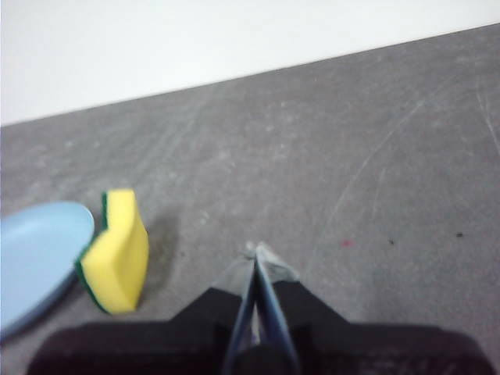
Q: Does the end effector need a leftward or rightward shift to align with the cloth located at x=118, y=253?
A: left
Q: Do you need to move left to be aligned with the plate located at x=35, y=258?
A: yes
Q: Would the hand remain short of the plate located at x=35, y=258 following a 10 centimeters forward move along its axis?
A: yes
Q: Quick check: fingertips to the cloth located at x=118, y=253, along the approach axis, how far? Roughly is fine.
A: about 13 centimeters
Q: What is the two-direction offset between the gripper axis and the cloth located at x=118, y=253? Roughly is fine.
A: 11 centimeters to the left / 8 centimeters down
